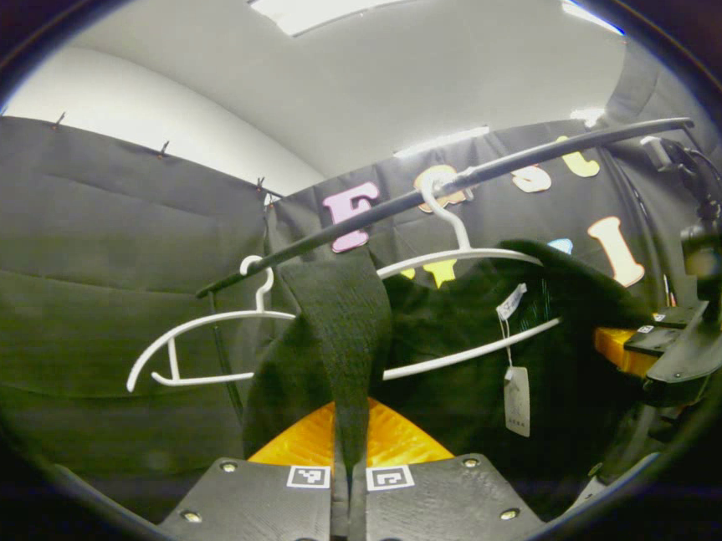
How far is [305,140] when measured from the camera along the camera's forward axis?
2491mm

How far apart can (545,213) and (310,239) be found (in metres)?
0.904

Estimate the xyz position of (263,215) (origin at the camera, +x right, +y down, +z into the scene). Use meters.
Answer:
(-0.521, -0.337, 1.346)

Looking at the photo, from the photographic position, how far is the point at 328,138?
2491mm

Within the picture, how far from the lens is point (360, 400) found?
0.395 ft

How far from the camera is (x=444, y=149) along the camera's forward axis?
3.726ft

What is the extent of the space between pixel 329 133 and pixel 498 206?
2.172 meters

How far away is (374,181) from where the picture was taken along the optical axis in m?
1.207

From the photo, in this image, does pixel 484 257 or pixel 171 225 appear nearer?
pixel 484 257

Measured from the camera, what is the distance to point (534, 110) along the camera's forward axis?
1.731 m

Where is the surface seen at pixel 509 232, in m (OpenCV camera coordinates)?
(0.550, -0.158, 0.876)

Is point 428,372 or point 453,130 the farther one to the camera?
point 453,130

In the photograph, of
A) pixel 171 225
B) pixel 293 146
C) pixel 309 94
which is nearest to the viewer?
pixel 171 225

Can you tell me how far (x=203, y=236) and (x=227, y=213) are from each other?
21.3 centimetres

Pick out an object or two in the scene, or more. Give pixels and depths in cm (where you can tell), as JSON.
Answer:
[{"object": "black rail", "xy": [450, 186], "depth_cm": 24.7}, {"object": "black garment", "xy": [448, 345], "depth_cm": 22.4}, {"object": "paper tag", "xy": [518, 400], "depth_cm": 21.1}, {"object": "white hanger", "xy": [463, 247]}]

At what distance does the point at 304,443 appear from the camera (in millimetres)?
91

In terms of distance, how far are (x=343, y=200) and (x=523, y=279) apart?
109.2cm

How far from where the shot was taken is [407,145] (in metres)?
2.599
